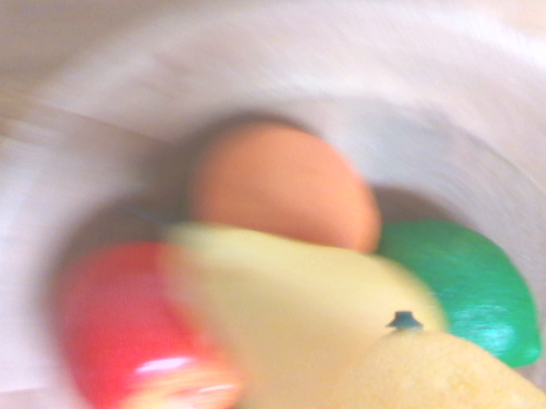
Find the distance between the red apple near (132, 337) and the camera. I need it in centimeters.

approx. 20.5cm

So is the spot at (243, 16) further from the camera than 45cm, would you say?

no

How far off is the spot at (133, 59) from whoever took this picture in centimeters?

approx. 21.0cm

What's the depth of the spot at (322, 121) in this frame in centimeters?

approx. 23.9cm

depth from camera for the spot at (117, 21)
I need it in centimeters.

approx. 20.5cm

